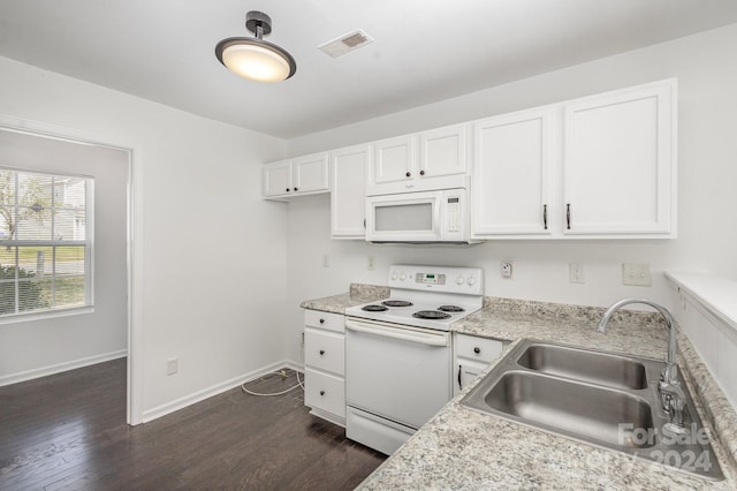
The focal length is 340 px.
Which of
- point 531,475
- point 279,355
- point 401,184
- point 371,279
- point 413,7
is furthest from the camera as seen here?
point 279,355

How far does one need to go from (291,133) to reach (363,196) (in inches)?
52.0

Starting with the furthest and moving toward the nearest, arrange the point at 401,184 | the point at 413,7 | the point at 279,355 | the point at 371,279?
the point at 279,355 → the point at 371,279 → the point at 401,184 → the point at 413,7

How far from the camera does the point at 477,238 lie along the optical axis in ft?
6.99

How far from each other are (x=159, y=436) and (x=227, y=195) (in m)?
1.93

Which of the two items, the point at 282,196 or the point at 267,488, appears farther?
the point at 282,196

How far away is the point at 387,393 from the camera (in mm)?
2139

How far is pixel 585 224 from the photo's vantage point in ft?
5.83

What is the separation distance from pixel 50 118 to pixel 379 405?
2.72 meters

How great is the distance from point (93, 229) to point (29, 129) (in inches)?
82.6

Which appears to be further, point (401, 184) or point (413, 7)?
point (401, 184)

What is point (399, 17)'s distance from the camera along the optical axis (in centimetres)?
162

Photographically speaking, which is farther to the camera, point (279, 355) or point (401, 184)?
point (279, 355)

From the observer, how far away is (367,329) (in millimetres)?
2203

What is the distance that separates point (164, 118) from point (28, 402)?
8.59ft

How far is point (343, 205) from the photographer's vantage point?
8.93ft

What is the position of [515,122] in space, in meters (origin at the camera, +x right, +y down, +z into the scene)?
(0.84, -0.70, 1.97)

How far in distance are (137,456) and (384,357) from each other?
1650 millimetres

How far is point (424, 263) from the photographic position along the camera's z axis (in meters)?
2.69

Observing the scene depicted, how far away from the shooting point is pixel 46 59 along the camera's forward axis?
6.54ft

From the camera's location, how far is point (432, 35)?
1.77m

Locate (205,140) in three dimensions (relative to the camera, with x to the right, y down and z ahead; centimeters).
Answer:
(-141, -91, 297)

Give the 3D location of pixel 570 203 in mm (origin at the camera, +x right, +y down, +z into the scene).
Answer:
(1062, -221, 1810)
